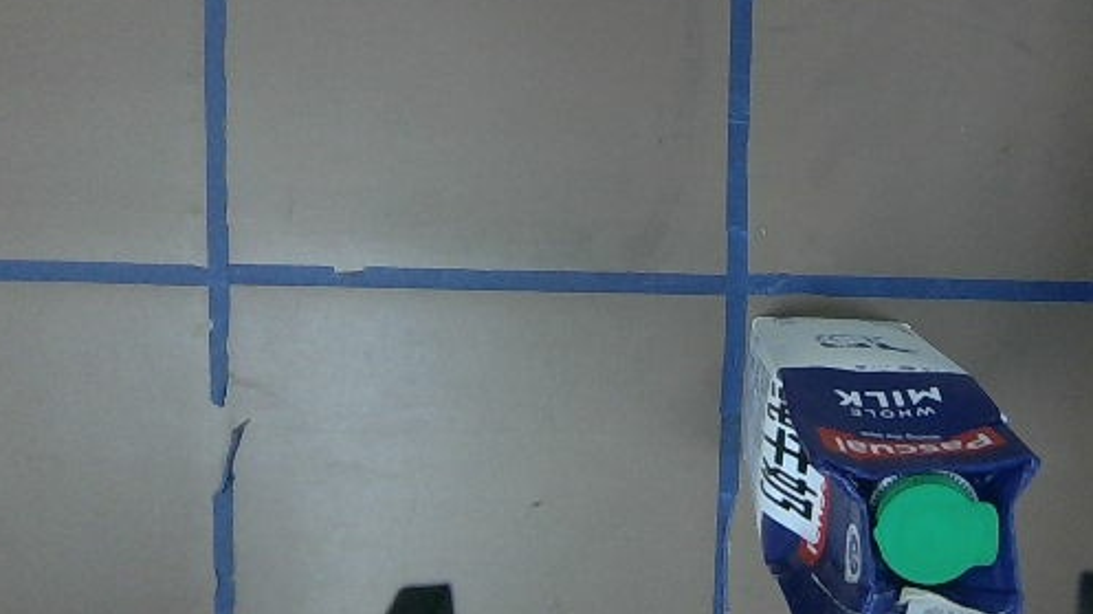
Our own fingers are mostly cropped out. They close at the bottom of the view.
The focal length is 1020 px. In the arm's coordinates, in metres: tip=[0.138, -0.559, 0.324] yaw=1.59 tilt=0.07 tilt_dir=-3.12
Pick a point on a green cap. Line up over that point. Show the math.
Green cap: at (935, 533)
Spot straight below the gripper: (712, 328)
Gap right in the picture ≈ 0.060 m
Gap up in the picture ≈ -0.036 m
Picture right, in the arm's axes = (cos(yaw), sin(yaw)) = (cos(1.59), sin(1.59)) = (-0.019, 1.000)
Picture up, in the arm's axes = (-sin(yaw), cos(yaw)) = (-1.000, -0.019)
Move = gap right × picture right + gap up × picture up = 0.060 × (-0.019, 1.000) + (-0.036) × (-1.000, -0.019) = (0.035, 0.061) m
Goal = tip + move = (0.138, -0.559) + (0.035, 0.061) = (0.173, -0.498) m
Distance to move = √(0.035² + 0.061²) = 0.070 m
Lined up already (within 0.02 m)? 0.070 ≥ 0.02, so no
